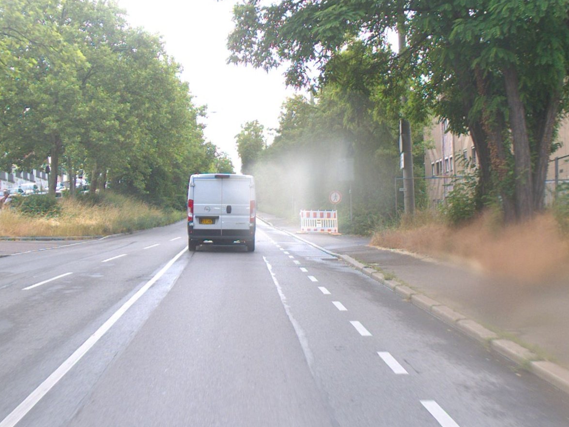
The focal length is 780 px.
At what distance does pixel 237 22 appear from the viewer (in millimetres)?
18768

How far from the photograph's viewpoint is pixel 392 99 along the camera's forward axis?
2372 cm

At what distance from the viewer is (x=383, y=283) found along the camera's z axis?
47.1ft

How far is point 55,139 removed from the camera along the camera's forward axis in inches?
1668

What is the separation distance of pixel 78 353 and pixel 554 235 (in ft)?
32.3

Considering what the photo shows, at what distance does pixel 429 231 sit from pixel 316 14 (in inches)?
311

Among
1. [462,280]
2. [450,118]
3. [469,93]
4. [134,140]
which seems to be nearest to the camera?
[462,280]

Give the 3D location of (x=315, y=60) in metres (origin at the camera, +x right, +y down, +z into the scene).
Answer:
(0.70, -3.33, 17.70)

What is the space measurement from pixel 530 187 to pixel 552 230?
148 centimetres

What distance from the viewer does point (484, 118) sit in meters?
17.0

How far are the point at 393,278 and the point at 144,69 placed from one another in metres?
27.8

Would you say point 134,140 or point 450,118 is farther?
point 134,140

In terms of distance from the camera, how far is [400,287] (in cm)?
1335

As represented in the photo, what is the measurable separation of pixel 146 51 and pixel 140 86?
4.32 m

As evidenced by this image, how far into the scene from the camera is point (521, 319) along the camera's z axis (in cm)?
928

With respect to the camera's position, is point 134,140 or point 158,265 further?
point 134,140

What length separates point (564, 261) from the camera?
12580 mm

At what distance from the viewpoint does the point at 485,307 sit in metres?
10.4

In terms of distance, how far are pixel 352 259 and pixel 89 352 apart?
461 inches

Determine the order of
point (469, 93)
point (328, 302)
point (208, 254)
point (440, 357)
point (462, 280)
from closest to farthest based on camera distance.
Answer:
1. point (440, 357)
2. point (328, 302)
3. point (462, 280)
4. point (469, 93)
5. point (208, 254)

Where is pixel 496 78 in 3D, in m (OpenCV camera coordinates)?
(4.48, -2.74, 16.65)

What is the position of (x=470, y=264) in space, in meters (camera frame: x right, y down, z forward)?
(3.72, 0.97, 15.78)

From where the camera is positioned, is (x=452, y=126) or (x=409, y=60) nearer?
(x=452, y=126)
